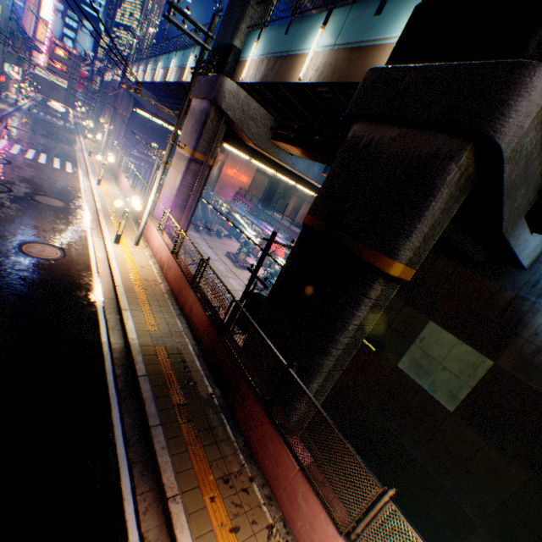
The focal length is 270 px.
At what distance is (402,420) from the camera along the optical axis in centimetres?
1404

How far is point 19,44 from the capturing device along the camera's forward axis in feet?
87.0

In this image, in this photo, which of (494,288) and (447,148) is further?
(494,288)

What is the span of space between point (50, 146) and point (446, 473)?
36151mm

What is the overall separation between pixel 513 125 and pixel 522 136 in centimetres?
46

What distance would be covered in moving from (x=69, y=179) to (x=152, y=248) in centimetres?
1042

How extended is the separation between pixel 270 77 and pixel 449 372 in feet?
52.8

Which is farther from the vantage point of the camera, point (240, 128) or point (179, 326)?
point (240, 128)

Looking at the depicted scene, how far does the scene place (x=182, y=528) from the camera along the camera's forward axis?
4.35 metres

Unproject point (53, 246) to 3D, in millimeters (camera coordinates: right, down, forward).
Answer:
(-8178, -909, 10203)

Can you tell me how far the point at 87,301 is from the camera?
8406 mm

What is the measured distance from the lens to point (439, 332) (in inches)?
530

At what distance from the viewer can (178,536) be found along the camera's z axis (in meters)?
4.24

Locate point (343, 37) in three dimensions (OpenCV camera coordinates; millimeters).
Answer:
(2490, -8024, 9320)

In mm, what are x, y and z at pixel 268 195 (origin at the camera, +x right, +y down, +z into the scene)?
(-468, -16738, 59844)

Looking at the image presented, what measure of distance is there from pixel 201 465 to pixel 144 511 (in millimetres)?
1145

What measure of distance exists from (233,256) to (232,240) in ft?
34.7

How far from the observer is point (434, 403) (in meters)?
13.2

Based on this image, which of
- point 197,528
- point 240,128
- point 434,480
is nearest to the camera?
point 197,528

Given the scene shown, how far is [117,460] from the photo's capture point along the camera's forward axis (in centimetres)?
498

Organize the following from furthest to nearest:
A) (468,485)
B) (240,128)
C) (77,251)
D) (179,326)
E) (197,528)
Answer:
1. (240,128)
2. (468,485)
3. (77,251)
4. (179,326)
5. (197,528)

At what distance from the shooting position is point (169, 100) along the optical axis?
34156mm

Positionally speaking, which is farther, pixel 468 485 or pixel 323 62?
pixel 468 485
